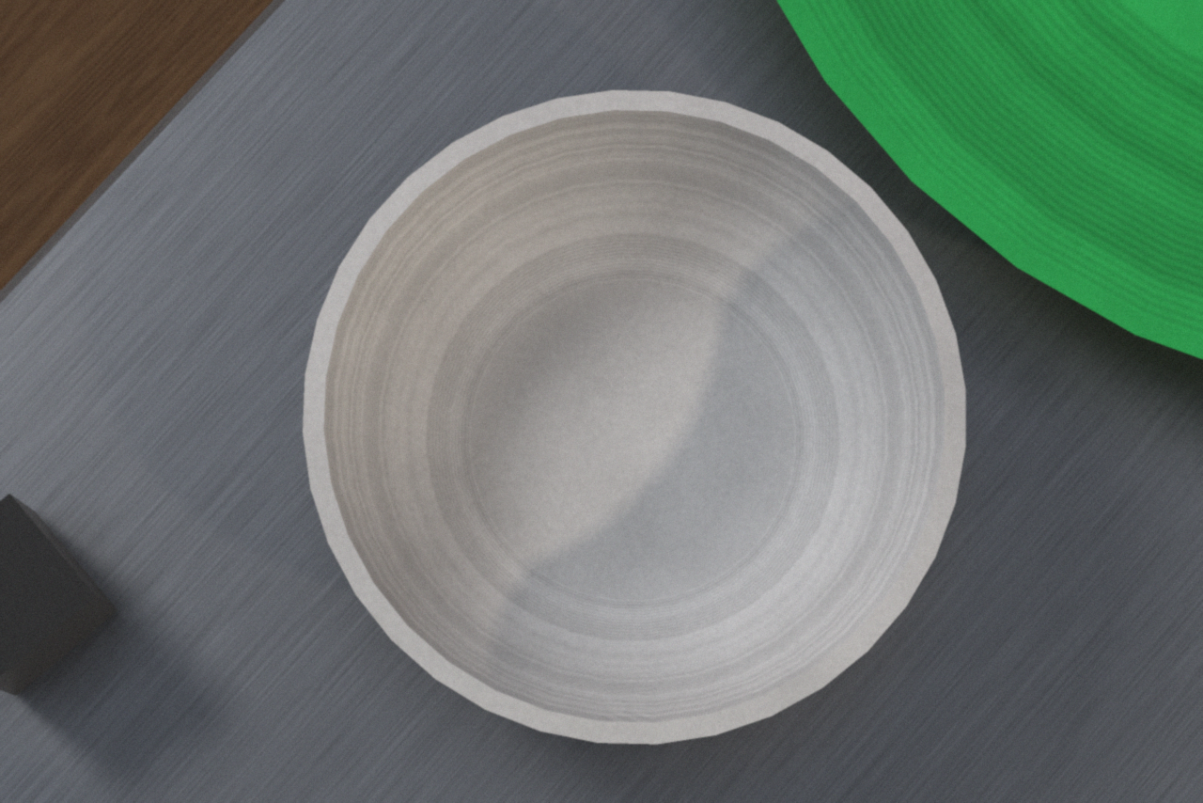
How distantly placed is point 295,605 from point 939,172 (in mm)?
116

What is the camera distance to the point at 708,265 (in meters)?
0.439

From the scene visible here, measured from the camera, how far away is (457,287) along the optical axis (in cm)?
43.4

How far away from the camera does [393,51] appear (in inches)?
17.78

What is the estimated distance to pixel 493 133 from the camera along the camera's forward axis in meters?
0.420

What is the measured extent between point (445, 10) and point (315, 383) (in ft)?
0.237

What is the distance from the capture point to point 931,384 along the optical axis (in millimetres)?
417

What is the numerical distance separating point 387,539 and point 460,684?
0.089ft

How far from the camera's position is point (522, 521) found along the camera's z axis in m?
0.435

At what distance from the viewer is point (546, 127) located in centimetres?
42.1

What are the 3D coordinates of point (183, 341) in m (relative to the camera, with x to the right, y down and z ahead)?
(-0.064, -0.009, 0.444)

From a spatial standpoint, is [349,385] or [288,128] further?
[288,128]

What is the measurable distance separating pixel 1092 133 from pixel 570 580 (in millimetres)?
103

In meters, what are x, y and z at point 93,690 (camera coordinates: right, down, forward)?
(-0.076, 0.043, 0.434)

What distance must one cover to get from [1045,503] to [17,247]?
1.018m

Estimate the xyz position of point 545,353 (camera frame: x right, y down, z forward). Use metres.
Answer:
(-0.008, -0.007, 0.439)

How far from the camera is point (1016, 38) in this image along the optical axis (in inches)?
17.36

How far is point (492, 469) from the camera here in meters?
0.436

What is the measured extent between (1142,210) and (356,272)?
11.7cm
